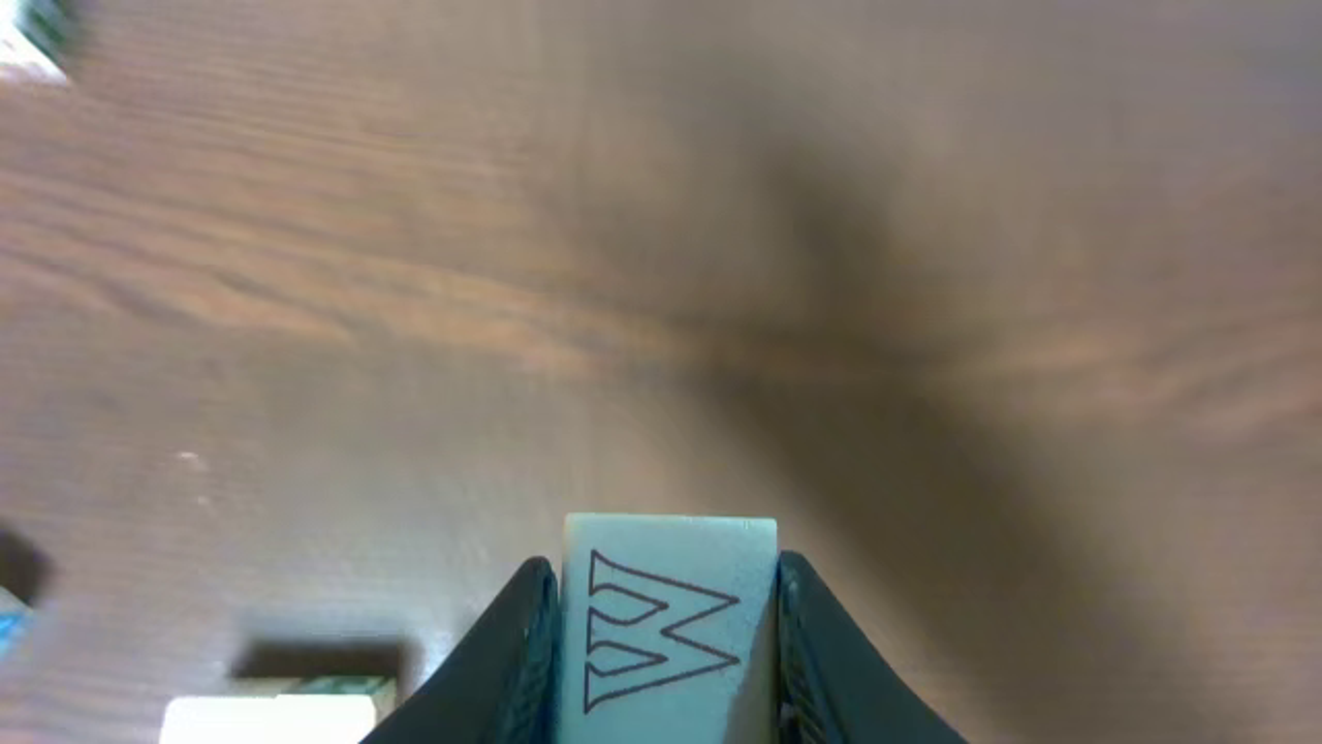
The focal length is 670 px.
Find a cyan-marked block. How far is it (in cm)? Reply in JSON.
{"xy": [668, 662], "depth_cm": 8.6}
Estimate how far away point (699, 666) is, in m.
0.09
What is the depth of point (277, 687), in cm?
23.3
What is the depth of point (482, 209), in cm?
28.3
